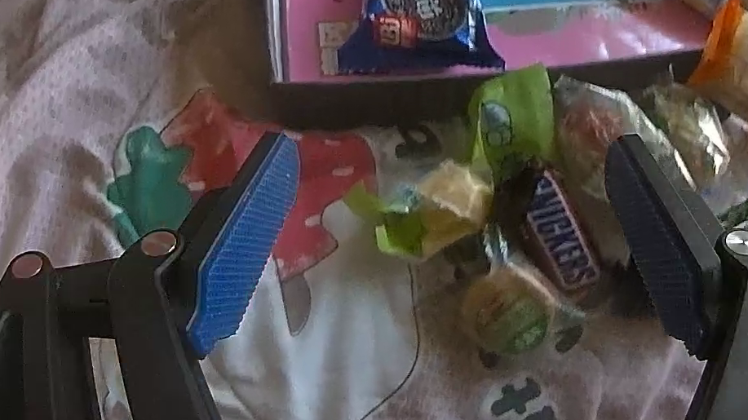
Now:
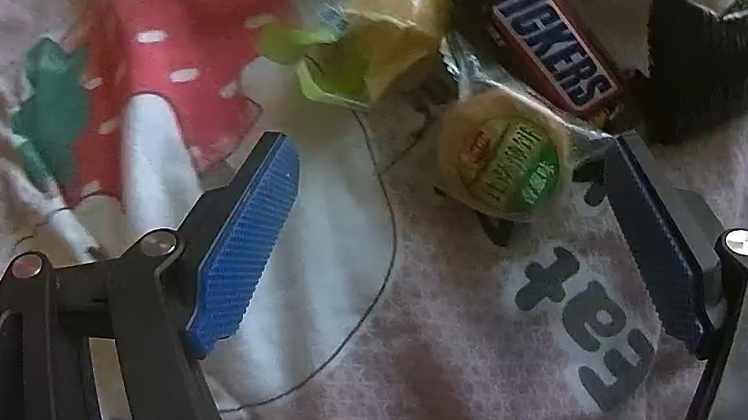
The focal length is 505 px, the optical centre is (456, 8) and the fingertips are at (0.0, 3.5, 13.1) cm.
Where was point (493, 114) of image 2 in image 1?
[509, 288]
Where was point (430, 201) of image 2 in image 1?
[446, 331]
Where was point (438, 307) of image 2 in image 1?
[437, 403]
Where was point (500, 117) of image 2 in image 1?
[513, 291]
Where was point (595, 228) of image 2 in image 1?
[557, 369]
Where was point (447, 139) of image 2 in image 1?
[473, 296]
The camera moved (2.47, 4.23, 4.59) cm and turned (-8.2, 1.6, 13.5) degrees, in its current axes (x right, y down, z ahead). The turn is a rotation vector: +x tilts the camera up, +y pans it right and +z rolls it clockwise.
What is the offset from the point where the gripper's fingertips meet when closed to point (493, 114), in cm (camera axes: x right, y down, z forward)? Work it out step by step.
In image 1: (509, 288)
Lens distortion: too large to triangulate
Depth ≈ 12.5 cm
Right of the camera = (x - centre x) · depth / focal length = (493 - 456) · 12.5 / 505 = 0.9 cm
Down from the camera = (y - centre y) · depth / focal length = (114 - 8) · 12.5 / 505 = 2.6 cm
From the fingertips = (right, down, depth) - fingertips = (0.9, 2.6, 12.5) - (0.0, 3.5, 13.1) = (0.9, -0.9, -0.6) cm
Between the fingers? yes
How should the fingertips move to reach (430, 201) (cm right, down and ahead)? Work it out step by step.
In image 1: (446, 331)
Lens distortion: too large to triangulate
Depth ≈ 13.2 cm
Right of the camera ≈ -0.7 cm
Down from the camera ≈ 5.3 cm
From the fingertips = (right, down, depth) - fingertips = (-0.7, 5.3, 13.2) - (0.0, 3.5, 13.1) = (-0.7, 1.8, 0.1) cm
Between the fingers? no
